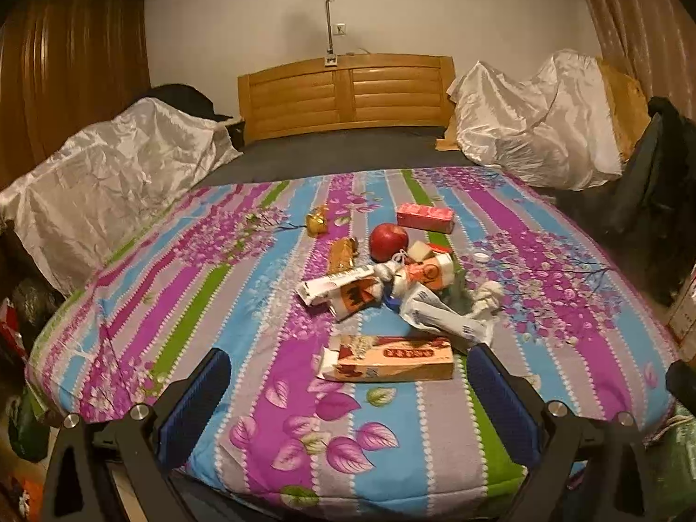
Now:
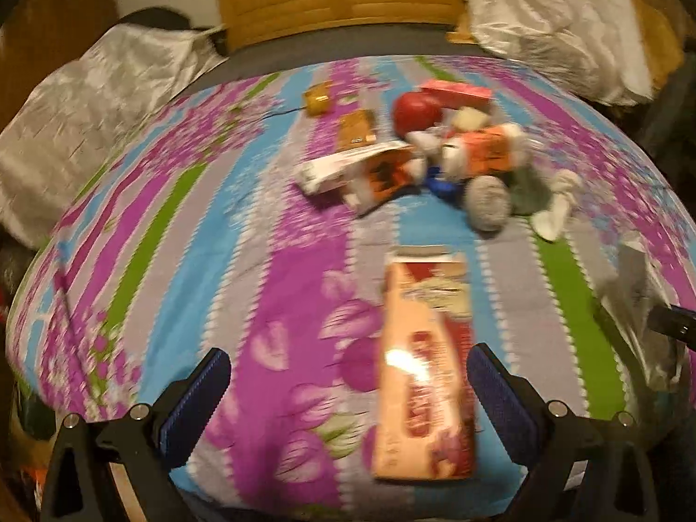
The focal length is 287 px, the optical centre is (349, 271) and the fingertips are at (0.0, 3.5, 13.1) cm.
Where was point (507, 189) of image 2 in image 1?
[437, 302]
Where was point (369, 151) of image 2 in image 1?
[347, 276]
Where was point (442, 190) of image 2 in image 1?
[392, 304]
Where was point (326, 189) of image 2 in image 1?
[317, 302]
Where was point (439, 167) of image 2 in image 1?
[391, 289]
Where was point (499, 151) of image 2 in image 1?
[433, 276]
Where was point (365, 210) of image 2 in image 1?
[341, 318]
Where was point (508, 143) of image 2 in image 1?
[440, 269]
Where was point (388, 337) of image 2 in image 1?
[342, 389]
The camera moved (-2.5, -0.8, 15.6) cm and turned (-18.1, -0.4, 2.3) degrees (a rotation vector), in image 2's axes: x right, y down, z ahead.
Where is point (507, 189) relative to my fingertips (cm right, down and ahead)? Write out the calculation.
Same point in image 1: (437, 302)
Lens distortion: too large to triangulate
Depth ≈ 25.9 cm
Right of the camera ≈ 16.6 cm
Down from the camera ≈ -8.7 cm
From the fingertips = (right, down, depth) - fingertips = (16.6, -8.7, 25.9) - (0.0, 3.5, 13.1) = (16.6, -12.2, 12.8) cm
Is that point where the fingertips would close? no
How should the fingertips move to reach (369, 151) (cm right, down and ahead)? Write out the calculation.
Same point in image 1: (347, 276)
Lens distortion: too large to triangulate
Depth ≈ 25.7 cm
Right of the camera ≈ 1.9 cm
Down from the camera ≈ -11.5 cm
From the fingertips = (right, down, depth) - fingertips = (1.9, -11.5, 25.7) - (0.0, 3.5, 13.1) = (1.9, -15.0, 12.6) cm
Is that point where the fingertips would close? no
